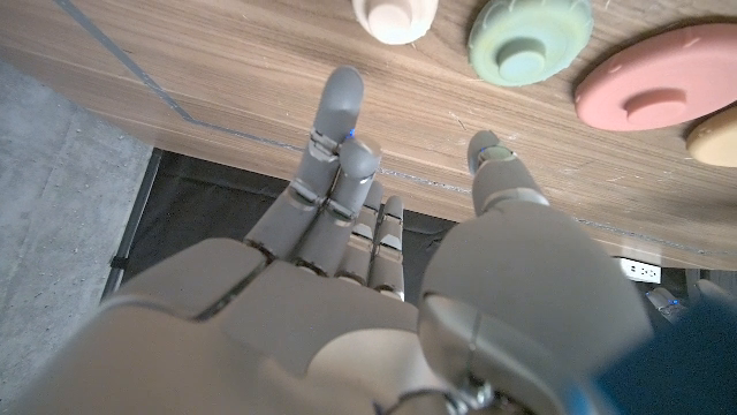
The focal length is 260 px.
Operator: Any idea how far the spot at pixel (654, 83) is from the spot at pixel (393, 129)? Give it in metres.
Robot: Approximately 0.214 m
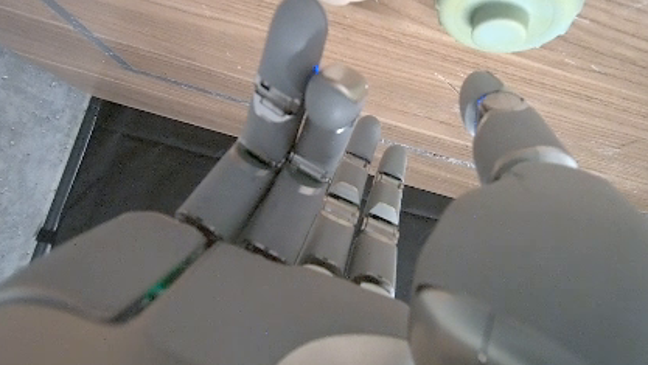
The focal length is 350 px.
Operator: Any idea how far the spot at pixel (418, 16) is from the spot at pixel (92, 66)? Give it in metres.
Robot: Approximately 0.491 m
